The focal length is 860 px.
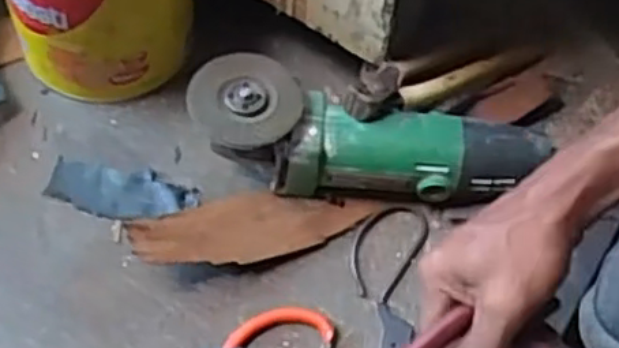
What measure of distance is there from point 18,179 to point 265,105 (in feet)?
0.69

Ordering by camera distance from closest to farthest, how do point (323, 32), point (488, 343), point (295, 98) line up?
point (488, 343)
point (295, 98)
point (323, 32)

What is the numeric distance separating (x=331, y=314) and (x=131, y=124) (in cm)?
22.6

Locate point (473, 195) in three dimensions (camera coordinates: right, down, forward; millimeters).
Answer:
(123, 17, 654)

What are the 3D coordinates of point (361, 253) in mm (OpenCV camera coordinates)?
(39, 59, 643)

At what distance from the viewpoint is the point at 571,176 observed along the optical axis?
484 mm

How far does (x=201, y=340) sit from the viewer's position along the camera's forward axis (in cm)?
60.0

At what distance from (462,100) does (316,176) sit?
0.496 ft

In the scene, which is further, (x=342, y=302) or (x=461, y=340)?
(x=342, y=302)

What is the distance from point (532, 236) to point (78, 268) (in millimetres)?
327

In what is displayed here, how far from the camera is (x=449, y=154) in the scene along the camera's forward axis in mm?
628

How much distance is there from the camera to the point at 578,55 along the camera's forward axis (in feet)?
2.47

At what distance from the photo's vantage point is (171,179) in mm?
665

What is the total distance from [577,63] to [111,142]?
399 millimetres

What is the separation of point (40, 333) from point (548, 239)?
0.35m

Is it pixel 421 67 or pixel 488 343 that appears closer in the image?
pixel 488 343

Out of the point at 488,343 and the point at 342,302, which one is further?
the point at 342,302

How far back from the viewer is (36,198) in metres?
0.65

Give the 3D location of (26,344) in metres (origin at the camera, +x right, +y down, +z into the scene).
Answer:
(-0.198, 0.119, 0.587)

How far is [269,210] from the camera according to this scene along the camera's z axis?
0.64 metres

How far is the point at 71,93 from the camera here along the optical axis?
2.280 feet

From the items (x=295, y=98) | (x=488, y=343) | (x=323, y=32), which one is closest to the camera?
(x=488, y=343)

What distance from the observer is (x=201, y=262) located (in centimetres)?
60.3
